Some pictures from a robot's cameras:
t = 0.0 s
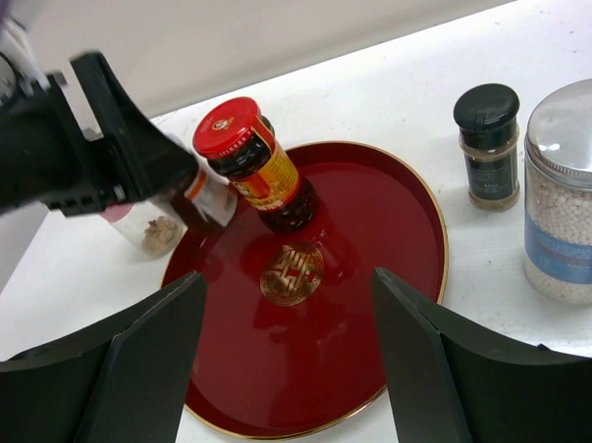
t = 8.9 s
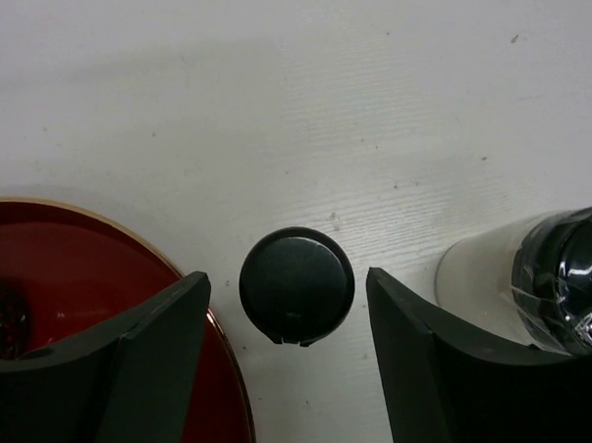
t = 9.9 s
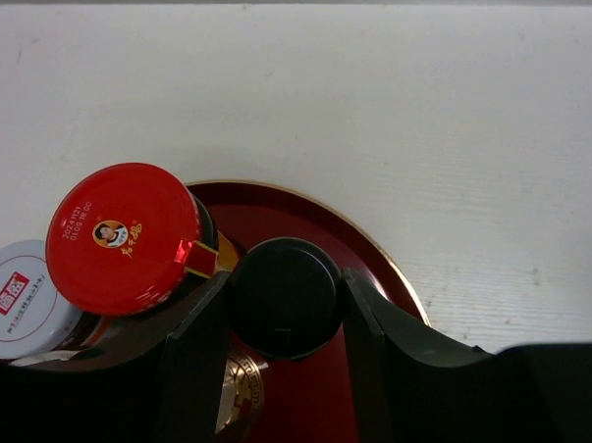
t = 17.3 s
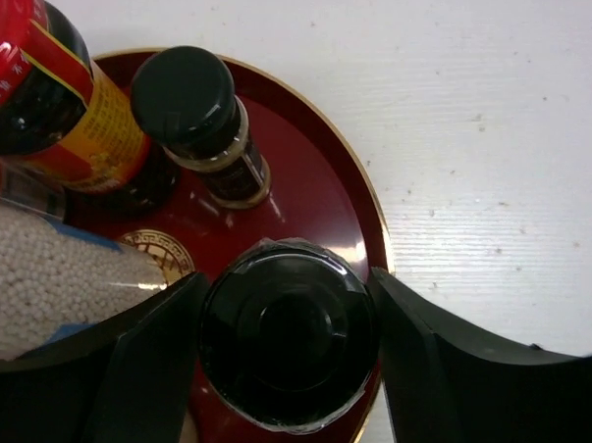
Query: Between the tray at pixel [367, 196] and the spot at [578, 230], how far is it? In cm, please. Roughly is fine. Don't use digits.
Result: thirteen centimetres
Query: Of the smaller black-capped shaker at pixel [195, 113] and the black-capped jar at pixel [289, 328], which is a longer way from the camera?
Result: the smaller black-capped shaker
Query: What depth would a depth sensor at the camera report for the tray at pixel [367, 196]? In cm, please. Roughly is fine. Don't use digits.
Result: twenty-two centimetres
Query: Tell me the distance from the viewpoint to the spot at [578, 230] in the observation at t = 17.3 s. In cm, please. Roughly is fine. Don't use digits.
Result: twenty-three centimetres
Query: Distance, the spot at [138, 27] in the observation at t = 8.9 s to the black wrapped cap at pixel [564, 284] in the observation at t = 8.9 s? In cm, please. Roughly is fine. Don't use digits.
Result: thirty centimetres
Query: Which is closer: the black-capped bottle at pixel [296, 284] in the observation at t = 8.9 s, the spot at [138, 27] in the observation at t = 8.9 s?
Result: the black-capped bottle at pixel [296, 284] in the observation at t = 8.9 s
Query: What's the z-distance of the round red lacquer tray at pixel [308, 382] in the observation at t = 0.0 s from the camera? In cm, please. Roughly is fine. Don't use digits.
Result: thirty-one centimetres
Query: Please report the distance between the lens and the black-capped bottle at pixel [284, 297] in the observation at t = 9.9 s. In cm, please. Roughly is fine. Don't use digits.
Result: thirteen centimetres
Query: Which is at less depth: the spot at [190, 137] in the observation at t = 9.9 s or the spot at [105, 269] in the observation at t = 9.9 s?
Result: the spot at [105, 269] in the observation at t = 9.9 s
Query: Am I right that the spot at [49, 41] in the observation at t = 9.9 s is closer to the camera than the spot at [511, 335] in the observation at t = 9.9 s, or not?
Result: no
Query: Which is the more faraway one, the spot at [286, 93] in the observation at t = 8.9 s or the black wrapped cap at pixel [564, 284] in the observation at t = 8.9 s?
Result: the spot at [286, 93] in the observation at t = 8.9 s
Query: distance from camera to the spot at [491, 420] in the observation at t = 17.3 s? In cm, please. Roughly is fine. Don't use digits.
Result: six centimetres
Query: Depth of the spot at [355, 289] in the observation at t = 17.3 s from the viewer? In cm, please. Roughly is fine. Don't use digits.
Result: twelve centimetres
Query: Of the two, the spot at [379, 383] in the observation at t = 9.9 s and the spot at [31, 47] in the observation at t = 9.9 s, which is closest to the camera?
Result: the spot at [379, 383] in the observation at t = 9.9 s
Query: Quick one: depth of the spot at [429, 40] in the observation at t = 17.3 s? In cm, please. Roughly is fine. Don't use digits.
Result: twenty-seven centimetres
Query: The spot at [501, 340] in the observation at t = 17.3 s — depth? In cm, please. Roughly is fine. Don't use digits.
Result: eight centimetres
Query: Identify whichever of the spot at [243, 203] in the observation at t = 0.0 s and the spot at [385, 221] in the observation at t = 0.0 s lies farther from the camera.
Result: the spot at [243, 203] in the observation at t = 0.0 s
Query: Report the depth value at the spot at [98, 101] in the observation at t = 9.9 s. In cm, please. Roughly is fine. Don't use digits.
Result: thirty-six centimetres
